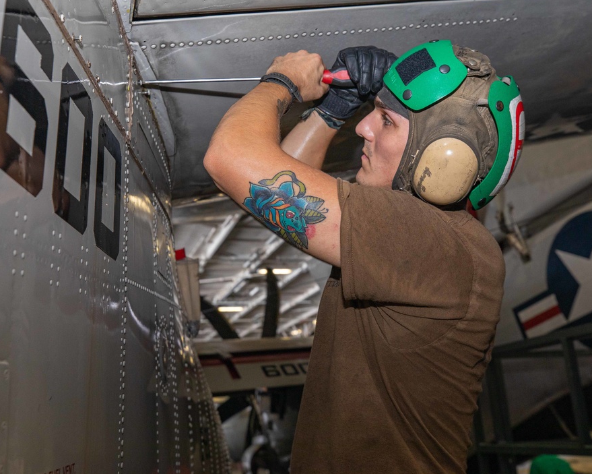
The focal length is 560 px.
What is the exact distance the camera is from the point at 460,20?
2.27m

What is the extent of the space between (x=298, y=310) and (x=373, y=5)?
20751 mm

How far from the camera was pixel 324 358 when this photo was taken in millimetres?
1601

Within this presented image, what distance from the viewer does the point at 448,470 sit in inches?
60.7

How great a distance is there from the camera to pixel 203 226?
11381 millimetres

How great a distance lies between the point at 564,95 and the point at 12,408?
3.01 metres

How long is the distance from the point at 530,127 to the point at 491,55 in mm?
1051

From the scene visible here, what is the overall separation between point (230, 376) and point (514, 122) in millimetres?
6350

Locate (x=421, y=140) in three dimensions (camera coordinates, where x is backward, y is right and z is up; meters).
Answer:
(-1.62, 0.36, 0.28)

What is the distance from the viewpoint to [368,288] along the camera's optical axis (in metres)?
1.31

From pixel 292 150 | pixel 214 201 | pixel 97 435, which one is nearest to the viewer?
pixel 97 435

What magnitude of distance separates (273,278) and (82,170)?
7.34m

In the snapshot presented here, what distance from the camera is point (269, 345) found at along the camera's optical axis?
25.4 ft

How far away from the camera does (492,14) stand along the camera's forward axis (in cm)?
227

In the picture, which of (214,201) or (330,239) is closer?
(330,239)

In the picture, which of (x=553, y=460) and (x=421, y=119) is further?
(x=553, y=460)

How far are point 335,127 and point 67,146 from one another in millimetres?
1178

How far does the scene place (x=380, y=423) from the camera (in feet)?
4.81

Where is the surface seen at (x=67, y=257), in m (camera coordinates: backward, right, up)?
(-1.26, -0.51, -0.05)

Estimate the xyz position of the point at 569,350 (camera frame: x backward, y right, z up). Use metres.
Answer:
(-5.22, 2.52, -1.05)

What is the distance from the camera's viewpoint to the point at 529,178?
22.5 feet

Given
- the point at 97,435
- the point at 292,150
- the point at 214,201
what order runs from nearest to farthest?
1. the point at 97,435
2. the point at 292,150
3. the point at 214,201

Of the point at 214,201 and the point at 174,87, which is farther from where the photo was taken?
the point at 214,201
